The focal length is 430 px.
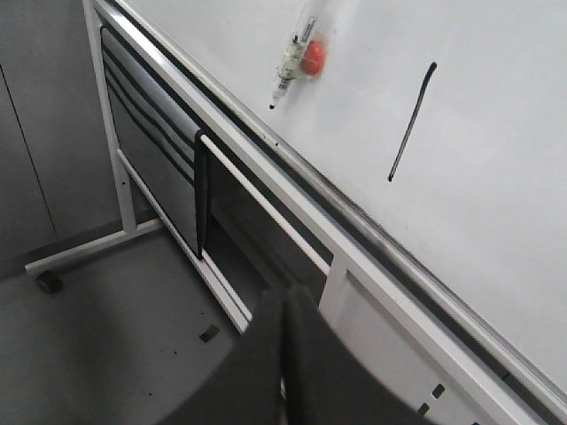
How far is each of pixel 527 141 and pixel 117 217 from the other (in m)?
1.248

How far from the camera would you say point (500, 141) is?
0.855ft

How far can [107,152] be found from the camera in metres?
1.132

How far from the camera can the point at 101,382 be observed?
110.5cm

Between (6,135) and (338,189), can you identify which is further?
(6,135)

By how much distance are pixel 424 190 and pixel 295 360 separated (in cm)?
25.9

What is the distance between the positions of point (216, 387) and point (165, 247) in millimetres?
1426

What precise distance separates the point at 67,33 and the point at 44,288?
0.746 meters

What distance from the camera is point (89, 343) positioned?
1.179 metres

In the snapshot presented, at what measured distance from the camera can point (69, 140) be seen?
1.048 m

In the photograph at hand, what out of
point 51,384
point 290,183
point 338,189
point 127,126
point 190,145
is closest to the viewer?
point 338,189

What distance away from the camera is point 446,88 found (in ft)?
0.911

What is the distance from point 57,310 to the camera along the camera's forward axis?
1.238m

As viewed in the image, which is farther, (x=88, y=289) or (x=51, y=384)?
(x=88, y=289)

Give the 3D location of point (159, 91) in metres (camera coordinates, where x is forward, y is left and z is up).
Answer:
(0.706, 0.207, 0.181)

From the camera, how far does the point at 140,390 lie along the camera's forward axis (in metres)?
1.100

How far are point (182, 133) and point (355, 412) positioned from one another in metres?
0.659

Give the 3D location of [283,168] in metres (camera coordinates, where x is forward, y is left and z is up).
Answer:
(0.478, 0.004, 0.038)

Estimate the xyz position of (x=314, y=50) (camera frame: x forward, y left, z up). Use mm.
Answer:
(353, -22, 124)

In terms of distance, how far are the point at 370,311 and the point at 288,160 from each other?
175mm

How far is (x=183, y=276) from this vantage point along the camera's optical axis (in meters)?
1.361

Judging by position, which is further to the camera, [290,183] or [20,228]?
[20,228]

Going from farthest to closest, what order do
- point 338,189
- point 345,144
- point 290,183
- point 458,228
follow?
point 290,183, point 338,189, point 345,144, point 458,228
